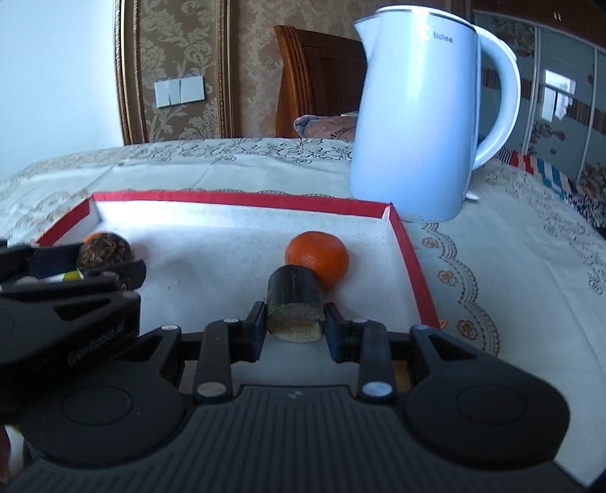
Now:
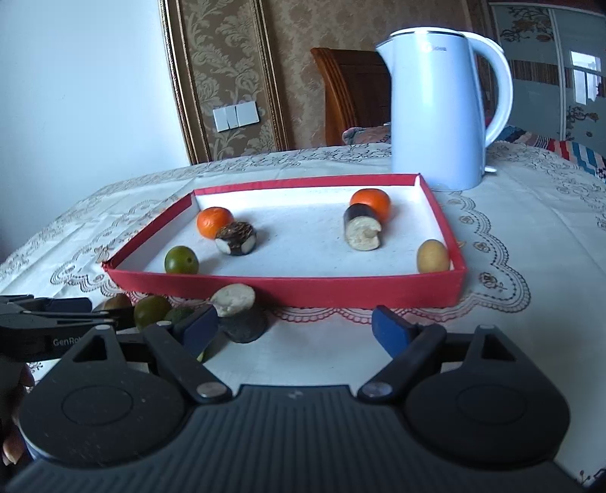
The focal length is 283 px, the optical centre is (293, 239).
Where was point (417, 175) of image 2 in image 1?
[388, 206]
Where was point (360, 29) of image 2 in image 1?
[332, 12]
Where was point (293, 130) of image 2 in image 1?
[241, 111]
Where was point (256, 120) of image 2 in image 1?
[201, 97]
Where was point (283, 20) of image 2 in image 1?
out of view
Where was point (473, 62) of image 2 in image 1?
[479, 61]
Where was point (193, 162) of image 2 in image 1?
[126, 140]
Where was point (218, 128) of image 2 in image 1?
[158, 103]
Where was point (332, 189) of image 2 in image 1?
[266, 211]
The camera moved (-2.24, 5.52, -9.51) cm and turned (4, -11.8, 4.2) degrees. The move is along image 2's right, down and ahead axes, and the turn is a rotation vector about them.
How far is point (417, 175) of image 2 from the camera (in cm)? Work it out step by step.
Same point in image 1: (388, 206)
Lens distortion: too large to triangulate
Estimated depth ~ 30.8 cm
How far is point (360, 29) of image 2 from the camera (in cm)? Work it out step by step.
Same point in image 1: (332, 12)
Lens distortion: too large to triangulate
Estimated depth ~ 116.7 cm
